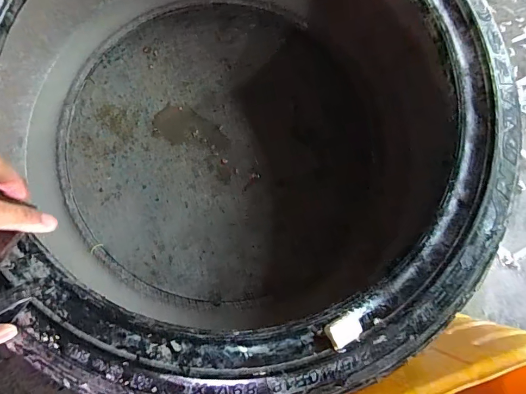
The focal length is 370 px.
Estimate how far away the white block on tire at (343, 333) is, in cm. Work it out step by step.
Edge pixels: (325, 334), (362, 313)
Actual size ≈ 3.5 cm
Size in the image = √((362 - 325)² + (334 - 313)²) = 43 px
Depth = focal length · actual size / size in the image = 370 · 3.5 / 43 = 30.1 cm
